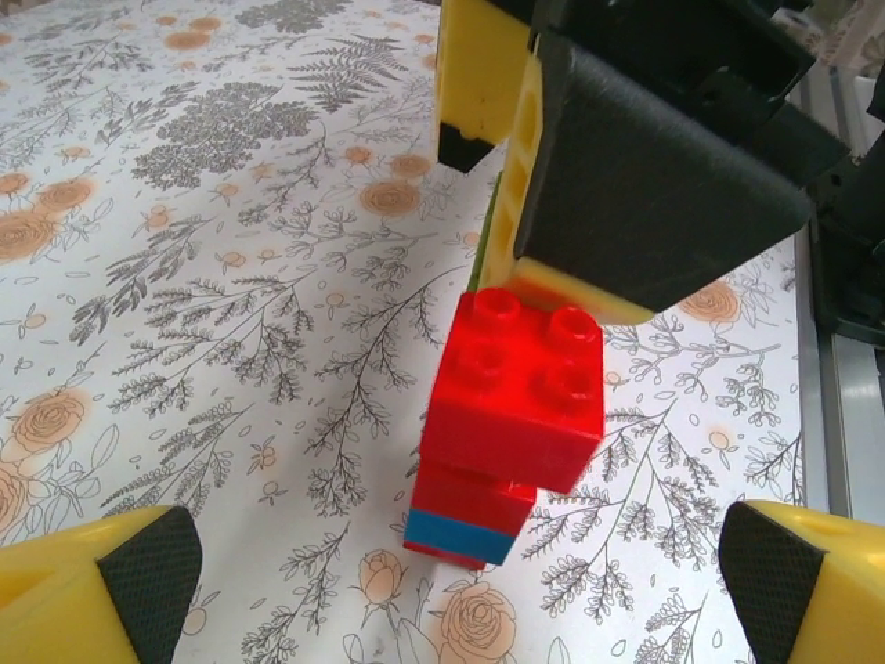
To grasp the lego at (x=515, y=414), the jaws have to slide right.
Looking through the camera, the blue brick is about 6 inches away.
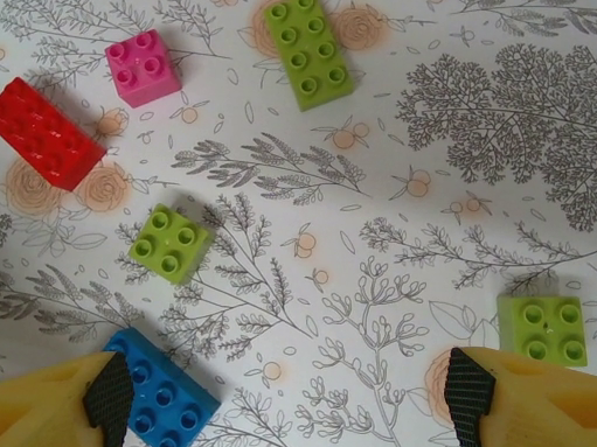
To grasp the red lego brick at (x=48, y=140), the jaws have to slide left.
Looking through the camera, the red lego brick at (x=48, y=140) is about 10 inches away.
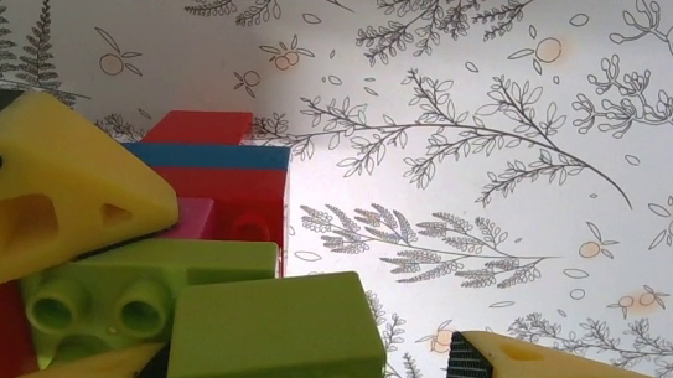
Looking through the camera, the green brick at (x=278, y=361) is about 3 inches away.
